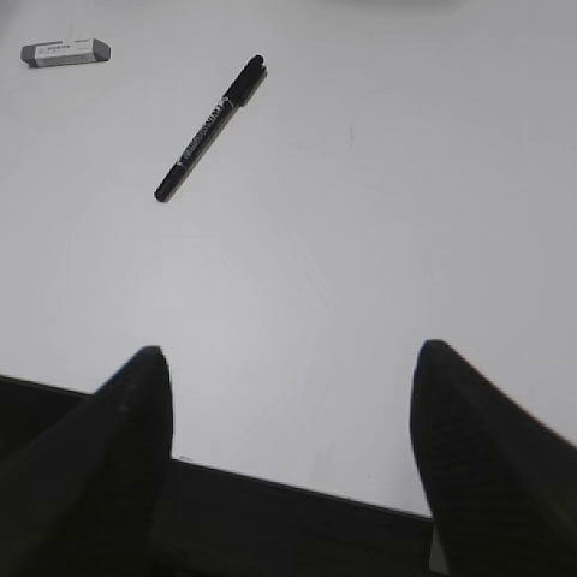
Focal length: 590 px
To point right at the eraser, I need to shift 16.7 cm to the left and 3.4 cm up.
The eraser lies at roughly 44.4 cm from the camera.
